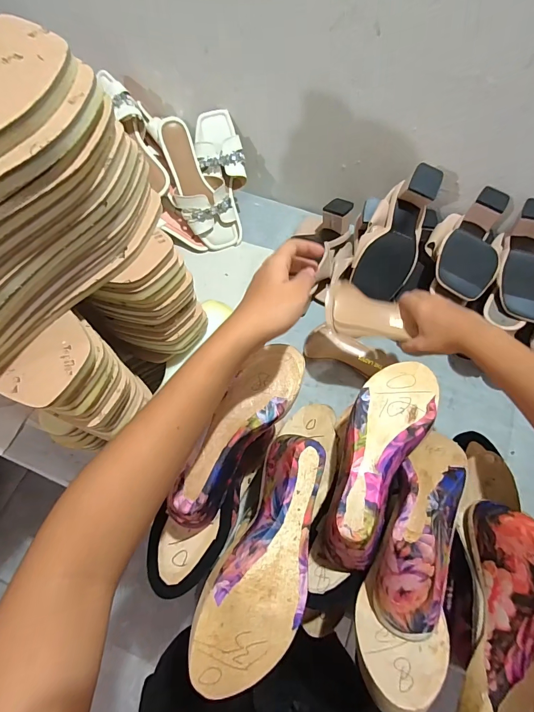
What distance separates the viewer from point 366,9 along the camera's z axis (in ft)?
1.56

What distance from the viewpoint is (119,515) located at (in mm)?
237

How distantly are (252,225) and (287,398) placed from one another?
569 millimetres

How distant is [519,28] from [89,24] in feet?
2.23

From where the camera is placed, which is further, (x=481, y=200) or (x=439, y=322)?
(x=481, y=200)

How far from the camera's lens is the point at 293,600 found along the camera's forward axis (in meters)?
0.30

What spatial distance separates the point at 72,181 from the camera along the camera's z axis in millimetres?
227

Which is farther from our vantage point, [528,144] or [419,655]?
[528,144]

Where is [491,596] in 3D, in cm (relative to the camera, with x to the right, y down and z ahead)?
(21.6, 23.2, 34.1)

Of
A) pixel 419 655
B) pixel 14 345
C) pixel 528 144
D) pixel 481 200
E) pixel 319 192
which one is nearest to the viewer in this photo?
pixel 14 345

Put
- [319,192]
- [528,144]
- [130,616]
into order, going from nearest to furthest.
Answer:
[528,144], [319,192], [130,616]

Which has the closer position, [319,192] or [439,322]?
[439,322]

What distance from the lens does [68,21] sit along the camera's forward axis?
63.6 cm

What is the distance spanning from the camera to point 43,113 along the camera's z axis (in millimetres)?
203

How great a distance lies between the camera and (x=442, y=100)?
1.776ft

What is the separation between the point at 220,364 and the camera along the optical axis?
11.00 inches

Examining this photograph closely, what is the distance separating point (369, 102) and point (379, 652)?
72.6 cm

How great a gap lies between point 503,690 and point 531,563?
0.332 feet

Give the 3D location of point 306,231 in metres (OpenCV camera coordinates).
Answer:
(0.085, -0.270, 0.766)

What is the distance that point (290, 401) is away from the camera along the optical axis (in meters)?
0.38

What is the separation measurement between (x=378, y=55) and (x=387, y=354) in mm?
461

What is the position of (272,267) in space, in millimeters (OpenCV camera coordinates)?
(5, -79, 315)

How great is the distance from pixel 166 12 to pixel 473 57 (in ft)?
1.60
